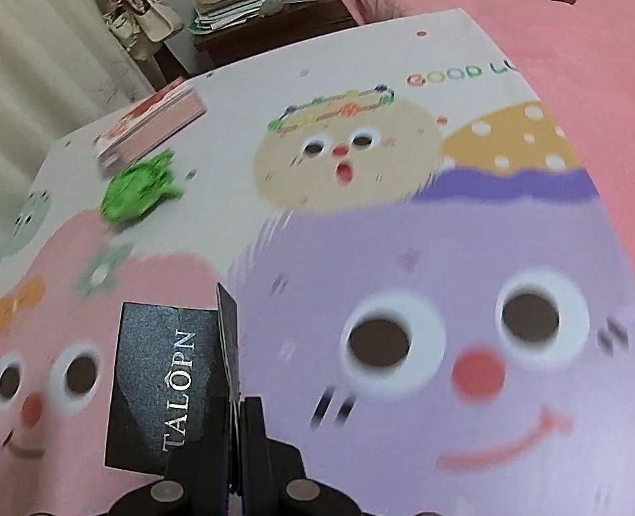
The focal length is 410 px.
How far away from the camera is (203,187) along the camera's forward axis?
370mm

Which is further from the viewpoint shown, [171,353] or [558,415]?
[558,415]

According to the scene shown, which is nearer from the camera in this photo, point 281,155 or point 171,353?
point 171,353

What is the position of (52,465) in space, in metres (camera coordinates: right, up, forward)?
(-0.209, -0.167, 0.250)

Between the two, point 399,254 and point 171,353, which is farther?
point 399,254

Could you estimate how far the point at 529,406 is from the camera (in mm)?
196

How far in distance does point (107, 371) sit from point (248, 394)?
128 millimetres

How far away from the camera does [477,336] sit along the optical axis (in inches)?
8.94

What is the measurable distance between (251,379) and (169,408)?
139 millimetres

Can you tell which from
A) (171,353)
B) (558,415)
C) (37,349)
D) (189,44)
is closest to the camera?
(171,353)

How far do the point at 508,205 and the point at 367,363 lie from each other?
0.149 meters

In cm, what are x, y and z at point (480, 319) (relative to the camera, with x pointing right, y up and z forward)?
(9.9, -3.4, 23.2)

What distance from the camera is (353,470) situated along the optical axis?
204 mm

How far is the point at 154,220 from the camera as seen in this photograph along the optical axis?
366 millimetres

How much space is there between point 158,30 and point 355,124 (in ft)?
3.029

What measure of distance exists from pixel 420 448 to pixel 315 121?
11.59 inches

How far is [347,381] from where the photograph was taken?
234 millimetres

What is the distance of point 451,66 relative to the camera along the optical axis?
0.373 metres

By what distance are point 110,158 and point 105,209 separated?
3.91 inches

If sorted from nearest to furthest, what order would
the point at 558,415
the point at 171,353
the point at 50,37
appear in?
the point at 171,353, the point at 558,415, the point at 50,37

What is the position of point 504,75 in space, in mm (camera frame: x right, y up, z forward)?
(189, 178, 347)

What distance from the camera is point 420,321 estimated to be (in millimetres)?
243

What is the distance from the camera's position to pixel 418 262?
0.870ft
